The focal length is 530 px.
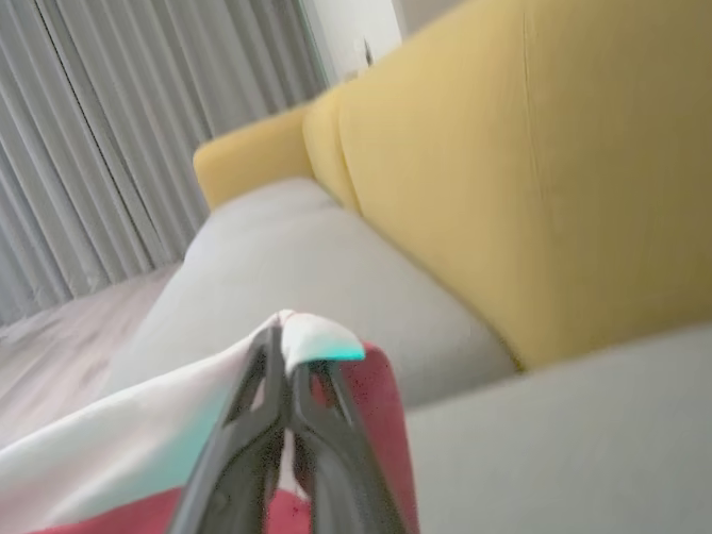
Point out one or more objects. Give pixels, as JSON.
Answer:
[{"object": "long sofa", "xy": [295, 260]}]

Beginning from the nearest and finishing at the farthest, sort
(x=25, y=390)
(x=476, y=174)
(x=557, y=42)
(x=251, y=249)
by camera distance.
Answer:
(x=557, y=42), (x=476, y=174), (x=251, y=249), (x=25, y=390)

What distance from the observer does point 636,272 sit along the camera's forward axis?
533 millimetres

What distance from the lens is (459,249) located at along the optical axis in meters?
0.73

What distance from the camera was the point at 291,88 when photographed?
3633mm

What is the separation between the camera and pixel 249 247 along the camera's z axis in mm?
1249

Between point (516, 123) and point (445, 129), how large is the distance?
151 millimetres

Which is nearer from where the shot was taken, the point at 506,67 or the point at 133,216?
the point at 506,67

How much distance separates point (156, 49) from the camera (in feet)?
11.19

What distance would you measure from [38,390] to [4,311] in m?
2.10

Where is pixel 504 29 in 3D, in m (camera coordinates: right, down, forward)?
(0.133, -0.215, 0.512)

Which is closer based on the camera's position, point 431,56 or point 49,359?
point 431,56

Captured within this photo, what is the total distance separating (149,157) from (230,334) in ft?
10.55

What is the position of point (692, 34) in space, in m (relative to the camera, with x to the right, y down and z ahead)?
(0.279, -0.194, 0.485)

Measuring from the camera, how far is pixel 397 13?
5.656 feet

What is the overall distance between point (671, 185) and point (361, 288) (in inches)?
15.05

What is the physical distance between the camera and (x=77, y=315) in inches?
120.82

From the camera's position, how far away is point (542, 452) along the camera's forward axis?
31.6cm
